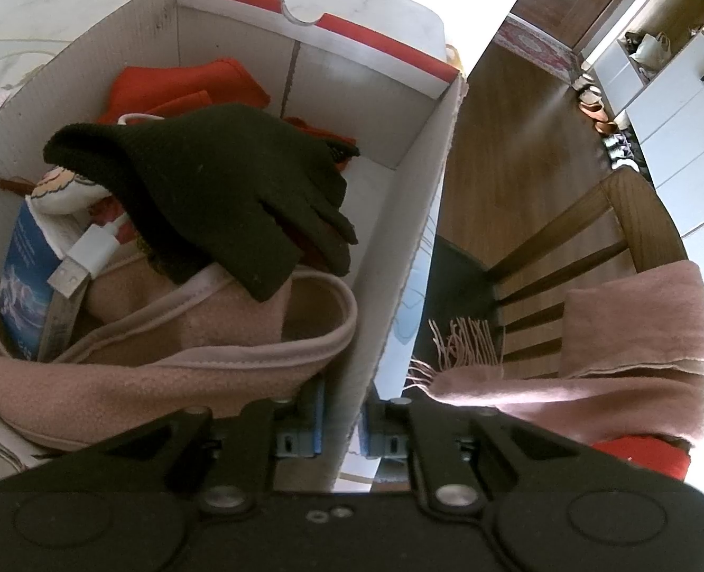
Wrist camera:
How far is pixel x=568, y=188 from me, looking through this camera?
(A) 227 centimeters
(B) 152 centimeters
(B)

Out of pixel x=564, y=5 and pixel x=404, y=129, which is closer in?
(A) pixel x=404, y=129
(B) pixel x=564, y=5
(A)

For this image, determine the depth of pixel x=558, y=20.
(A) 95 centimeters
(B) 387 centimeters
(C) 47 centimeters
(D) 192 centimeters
(D)

